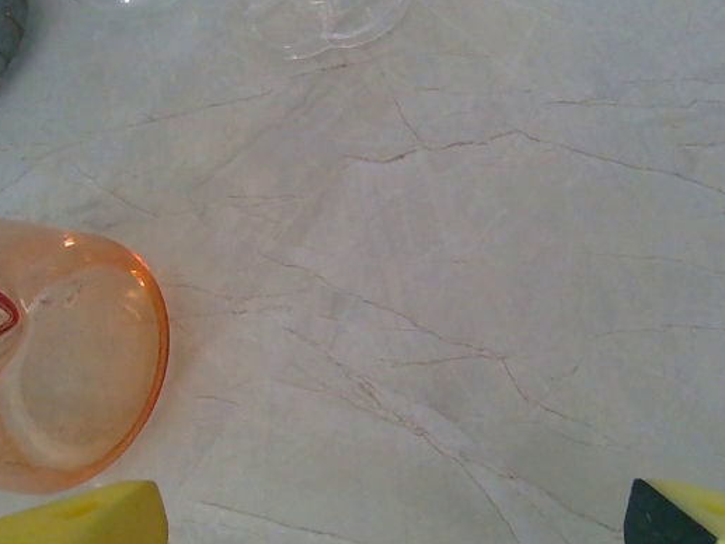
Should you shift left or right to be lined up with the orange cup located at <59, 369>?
Left.
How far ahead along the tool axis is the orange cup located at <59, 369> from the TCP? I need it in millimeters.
~130 mm.
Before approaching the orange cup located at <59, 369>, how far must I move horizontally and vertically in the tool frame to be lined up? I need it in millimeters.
143 mm to the left; 58 mm down.
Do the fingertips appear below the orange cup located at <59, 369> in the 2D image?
Yes.
